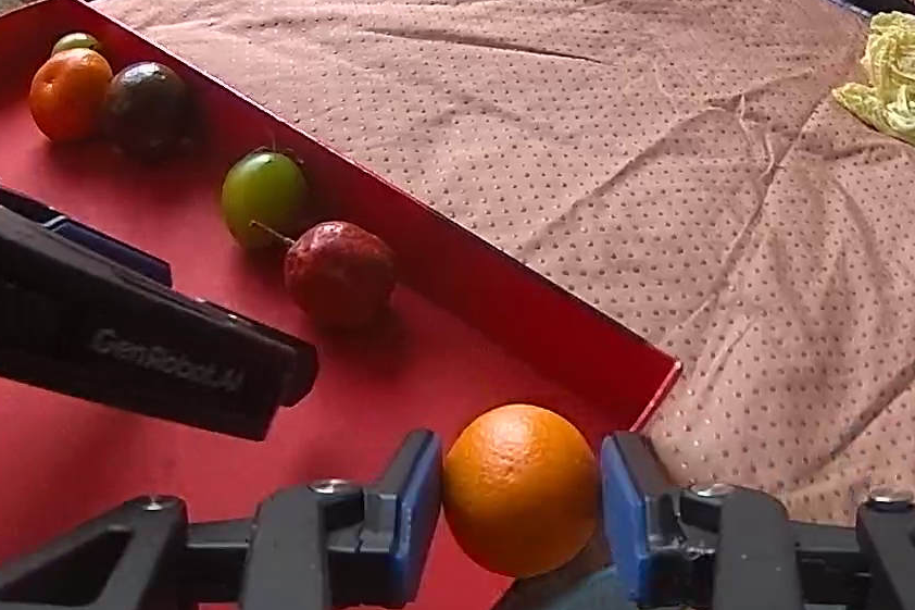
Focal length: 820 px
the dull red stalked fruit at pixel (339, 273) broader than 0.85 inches Yes.
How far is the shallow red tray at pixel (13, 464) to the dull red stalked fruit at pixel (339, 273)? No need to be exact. Estimated: 5 inches.
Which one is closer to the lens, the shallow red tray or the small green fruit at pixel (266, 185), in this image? Should be the shallow red tray.
